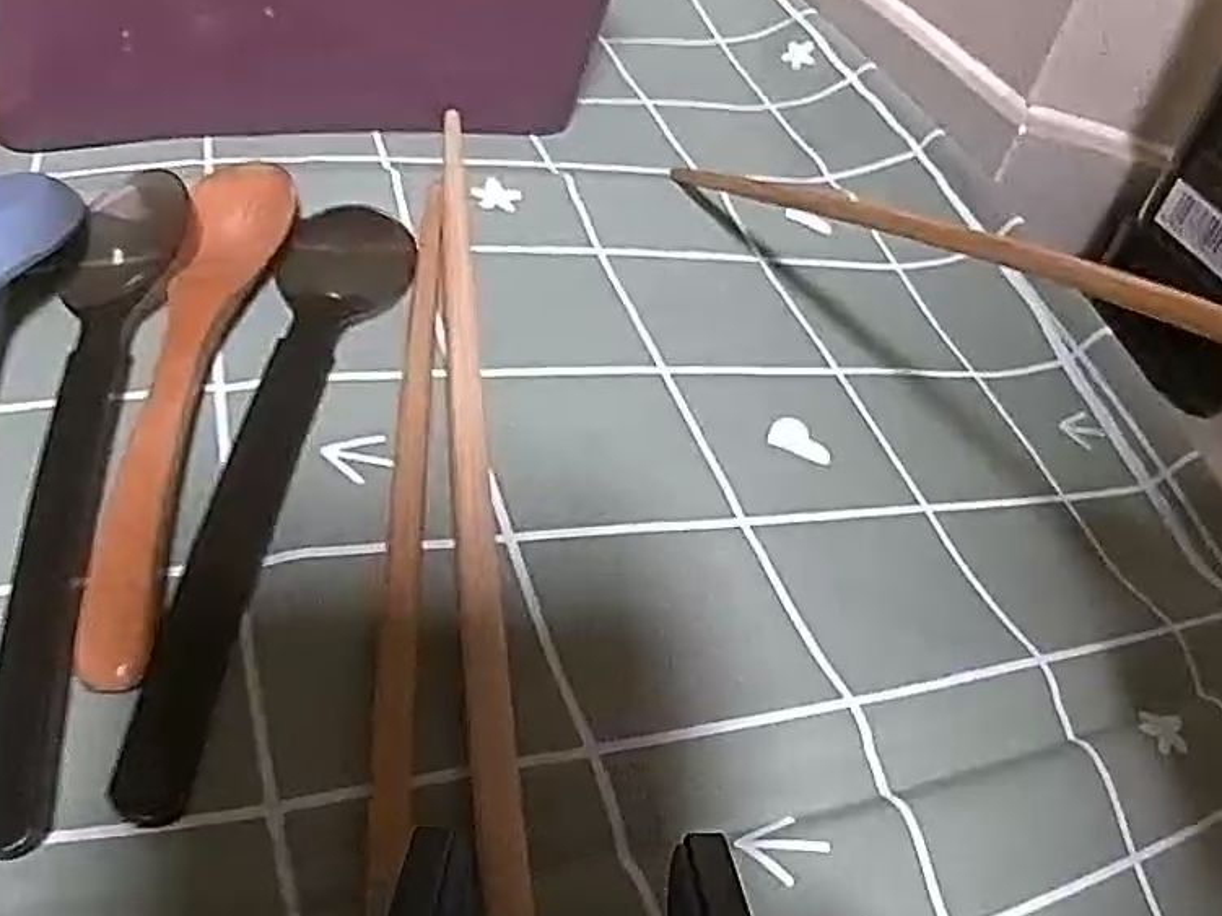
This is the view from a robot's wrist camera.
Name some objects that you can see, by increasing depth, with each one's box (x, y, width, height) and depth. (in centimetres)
- orange spoon: [75, 164, 223, 527], 21.2 cm
- black spoon: [109, 205, 308, 620], 21.9 cm

